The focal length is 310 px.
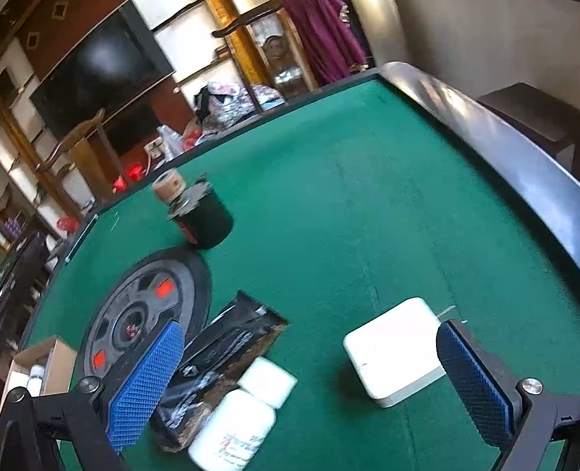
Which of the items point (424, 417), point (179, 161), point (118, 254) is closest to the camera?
point (424, 417)

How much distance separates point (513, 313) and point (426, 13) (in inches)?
67.91

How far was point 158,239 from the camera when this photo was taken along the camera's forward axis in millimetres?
410

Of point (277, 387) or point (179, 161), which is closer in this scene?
point (277, 387)

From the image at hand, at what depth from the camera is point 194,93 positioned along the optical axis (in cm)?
201.7

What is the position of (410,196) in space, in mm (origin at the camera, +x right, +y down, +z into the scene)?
(106, -34, 251)

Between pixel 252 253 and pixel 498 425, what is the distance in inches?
10.15

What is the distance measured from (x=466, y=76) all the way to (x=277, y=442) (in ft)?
5.34

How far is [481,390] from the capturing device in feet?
0.22

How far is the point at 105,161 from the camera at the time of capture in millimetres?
2292

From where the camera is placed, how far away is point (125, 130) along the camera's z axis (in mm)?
2115

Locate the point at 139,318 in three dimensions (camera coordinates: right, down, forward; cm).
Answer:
(-16.9, 9.2, 30.1)

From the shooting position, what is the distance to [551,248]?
0.15 meters

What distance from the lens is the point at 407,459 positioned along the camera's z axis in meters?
0.12

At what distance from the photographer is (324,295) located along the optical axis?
221 mm

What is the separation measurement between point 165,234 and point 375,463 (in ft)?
1.25

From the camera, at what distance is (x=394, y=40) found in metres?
1.45

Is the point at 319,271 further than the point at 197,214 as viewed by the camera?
No

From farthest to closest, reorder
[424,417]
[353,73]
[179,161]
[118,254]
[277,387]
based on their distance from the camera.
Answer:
[353,73] → [179,161] → [118,254] → [277,387] → [424,417]

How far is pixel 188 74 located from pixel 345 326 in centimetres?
225.9

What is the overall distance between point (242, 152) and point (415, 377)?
44.2 cm

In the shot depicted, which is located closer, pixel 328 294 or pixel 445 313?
pixel 445 313

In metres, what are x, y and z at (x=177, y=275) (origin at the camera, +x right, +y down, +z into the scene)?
(-0.126, 0.045, 0.323)
